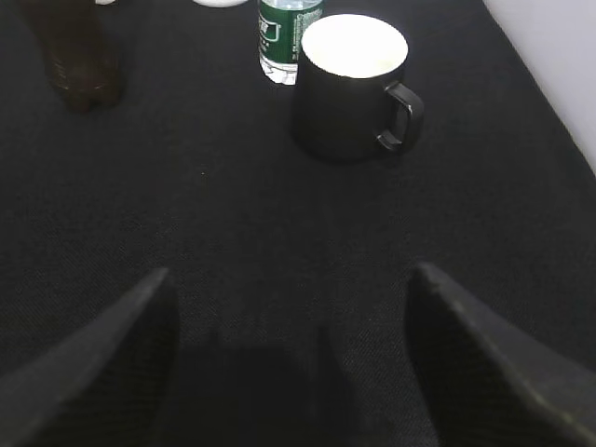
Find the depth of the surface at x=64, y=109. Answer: 404 mm.
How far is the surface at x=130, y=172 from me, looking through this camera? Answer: 361 mm.
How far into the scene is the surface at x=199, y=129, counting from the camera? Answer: 395 mm.
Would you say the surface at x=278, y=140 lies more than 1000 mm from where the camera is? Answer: No.
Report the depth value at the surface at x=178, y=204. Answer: 344 mm.
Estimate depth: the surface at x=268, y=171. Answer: 367 mm.
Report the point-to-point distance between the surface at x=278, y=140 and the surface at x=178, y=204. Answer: 103 mm.
